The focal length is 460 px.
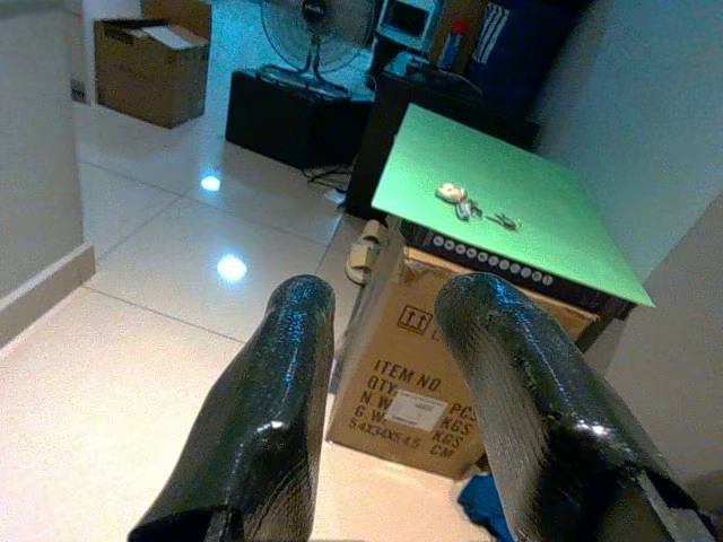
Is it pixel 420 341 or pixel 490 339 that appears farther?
pixel 420 341

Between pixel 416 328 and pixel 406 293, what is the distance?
71 millimetres

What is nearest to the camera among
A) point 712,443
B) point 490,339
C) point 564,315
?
point 490,339

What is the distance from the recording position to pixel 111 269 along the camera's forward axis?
116.2 cm

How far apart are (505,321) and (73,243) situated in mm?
1189

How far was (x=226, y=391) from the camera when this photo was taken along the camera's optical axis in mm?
65

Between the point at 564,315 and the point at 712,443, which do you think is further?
the point at 712,443

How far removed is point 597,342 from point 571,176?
0.440 metres

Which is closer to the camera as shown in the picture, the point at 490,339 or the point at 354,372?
the point at 490,339

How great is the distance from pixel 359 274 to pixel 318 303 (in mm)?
1317

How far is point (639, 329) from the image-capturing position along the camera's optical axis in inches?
29.46

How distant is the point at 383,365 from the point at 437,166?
1.226 feet

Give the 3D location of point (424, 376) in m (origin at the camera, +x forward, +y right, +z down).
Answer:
(0.788, 0.110, 0.187)

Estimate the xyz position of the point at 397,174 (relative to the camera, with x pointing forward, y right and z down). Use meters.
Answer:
(0.751, 0.060, -0.156)

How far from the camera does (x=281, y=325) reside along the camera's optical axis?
2.98 inches

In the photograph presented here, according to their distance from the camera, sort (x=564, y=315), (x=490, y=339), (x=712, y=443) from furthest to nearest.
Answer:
(x=712, y=443)
(x=564, y=315)
(x=490, y=339)

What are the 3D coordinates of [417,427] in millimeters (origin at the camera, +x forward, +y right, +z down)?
(869, 108, 304)

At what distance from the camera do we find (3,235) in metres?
0.858

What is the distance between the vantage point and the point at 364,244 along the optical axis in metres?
1.474

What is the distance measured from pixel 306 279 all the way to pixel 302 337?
2.8cm

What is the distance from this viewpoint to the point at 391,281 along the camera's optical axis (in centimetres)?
69.9

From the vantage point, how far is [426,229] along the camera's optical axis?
66.0 cm

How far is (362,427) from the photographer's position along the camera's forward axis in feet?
2.935
